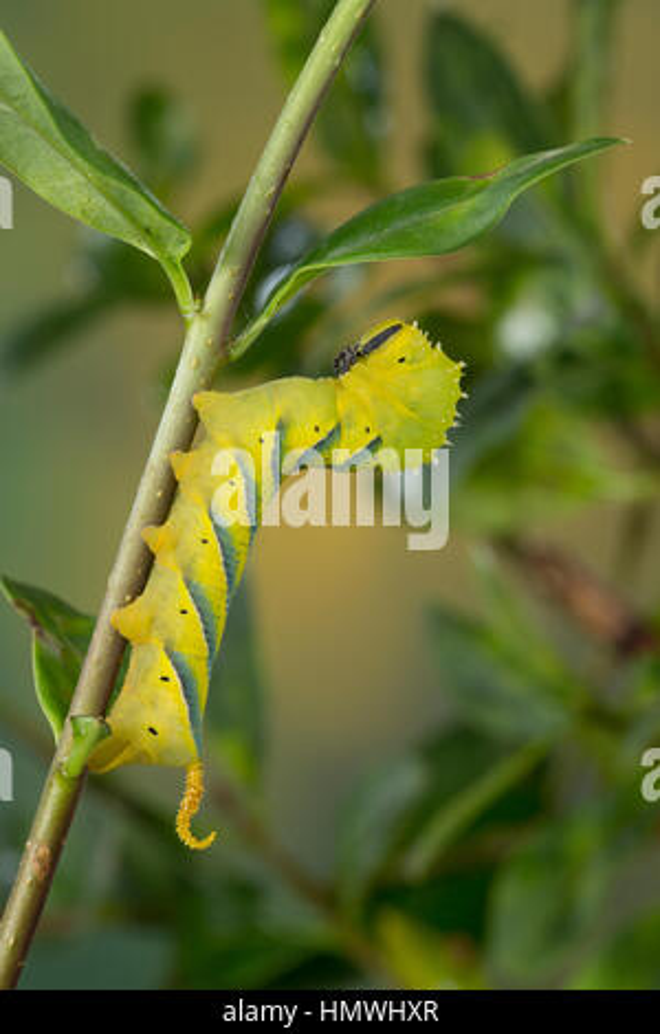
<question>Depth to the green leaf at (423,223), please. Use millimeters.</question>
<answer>279</answer>
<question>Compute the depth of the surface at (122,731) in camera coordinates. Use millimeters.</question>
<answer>301</answer>
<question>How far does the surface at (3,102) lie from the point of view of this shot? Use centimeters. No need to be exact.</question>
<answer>28</answer>
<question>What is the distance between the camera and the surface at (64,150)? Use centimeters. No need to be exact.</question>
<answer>28</answer>
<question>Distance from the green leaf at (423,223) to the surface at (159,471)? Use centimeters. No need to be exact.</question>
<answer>6</answer>
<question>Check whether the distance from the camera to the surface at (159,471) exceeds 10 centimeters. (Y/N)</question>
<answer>Y</answer>
